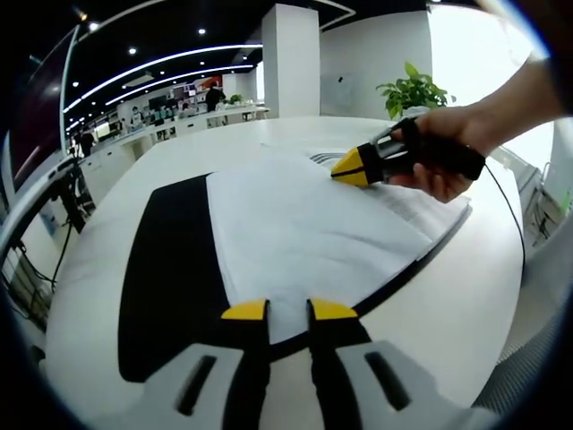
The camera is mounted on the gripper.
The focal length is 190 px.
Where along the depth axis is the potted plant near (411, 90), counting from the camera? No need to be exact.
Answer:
Roughly 57 cm.
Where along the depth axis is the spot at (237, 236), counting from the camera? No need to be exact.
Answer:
Roughly 18 cm.
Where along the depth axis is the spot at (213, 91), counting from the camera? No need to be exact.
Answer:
Roughly 340 cm.
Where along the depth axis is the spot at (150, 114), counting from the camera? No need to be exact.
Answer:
Roughly 368 cm.
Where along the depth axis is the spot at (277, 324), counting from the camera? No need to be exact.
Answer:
Roughly 11 cm.
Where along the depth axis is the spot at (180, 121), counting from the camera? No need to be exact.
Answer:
Roughly 195 cm.
